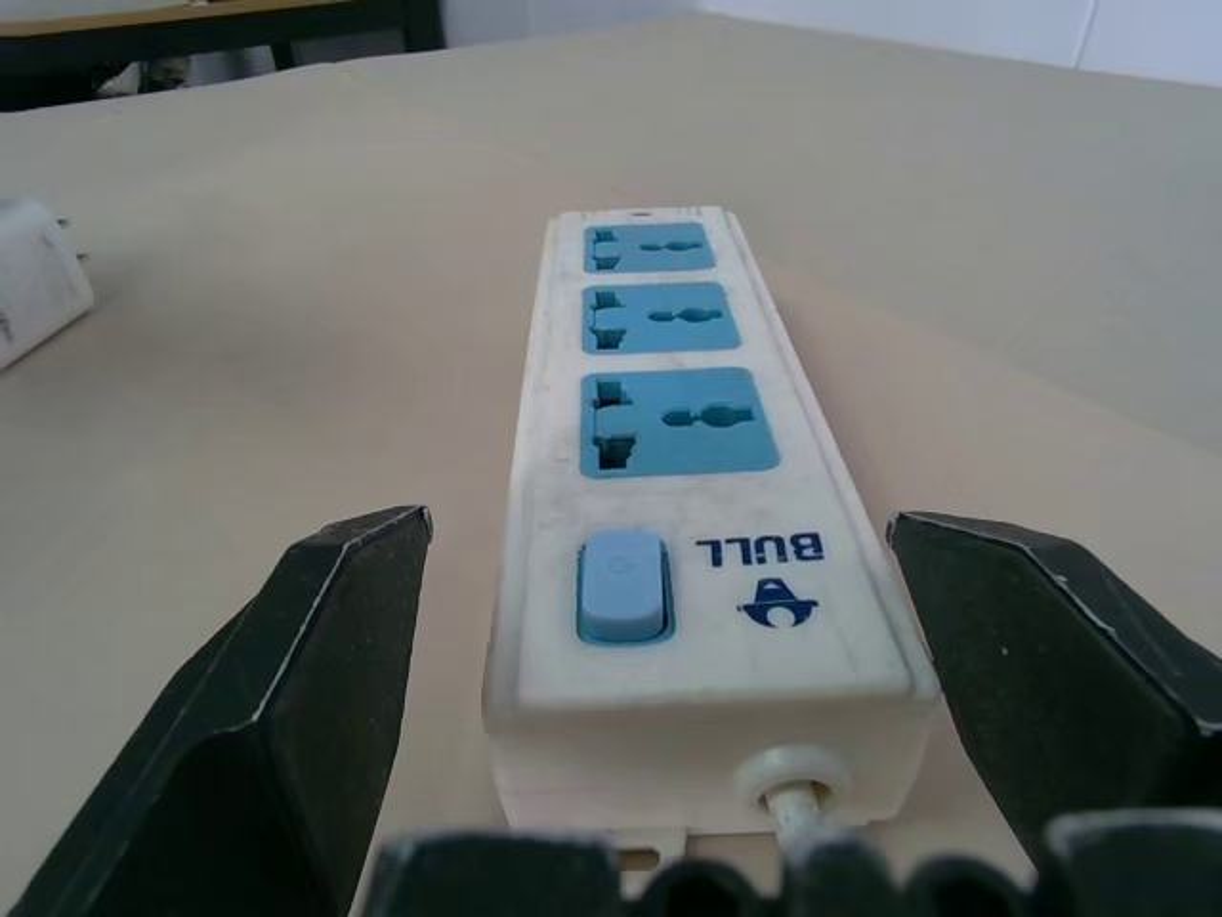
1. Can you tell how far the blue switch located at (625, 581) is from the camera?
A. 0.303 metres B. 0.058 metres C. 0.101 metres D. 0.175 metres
C
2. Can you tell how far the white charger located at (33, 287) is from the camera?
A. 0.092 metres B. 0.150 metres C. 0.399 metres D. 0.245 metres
D
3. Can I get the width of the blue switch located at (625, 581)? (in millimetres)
12 millimetres
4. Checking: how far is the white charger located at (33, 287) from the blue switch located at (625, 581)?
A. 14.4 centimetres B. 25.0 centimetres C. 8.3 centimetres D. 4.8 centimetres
B
